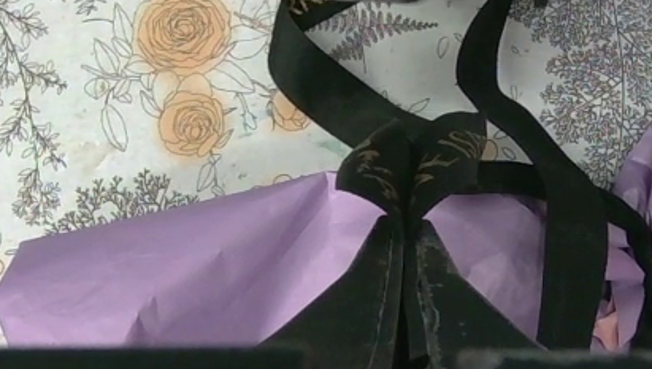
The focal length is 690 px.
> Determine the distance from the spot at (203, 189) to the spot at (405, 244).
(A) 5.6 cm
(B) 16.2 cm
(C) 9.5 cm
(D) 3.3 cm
B
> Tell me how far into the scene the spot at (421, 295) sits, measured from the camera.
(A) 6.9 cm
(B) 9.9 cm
B
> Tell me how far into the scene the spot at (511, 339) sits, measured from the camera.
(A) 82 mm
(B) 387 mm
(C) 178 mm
A
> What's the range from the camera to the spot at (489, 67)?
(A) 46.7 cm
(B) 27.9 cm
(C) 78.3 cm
B
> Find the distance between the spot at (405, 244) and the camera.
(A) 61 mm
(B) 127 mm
B
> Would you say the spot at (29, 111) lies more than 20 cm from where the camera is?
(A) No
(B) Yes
B
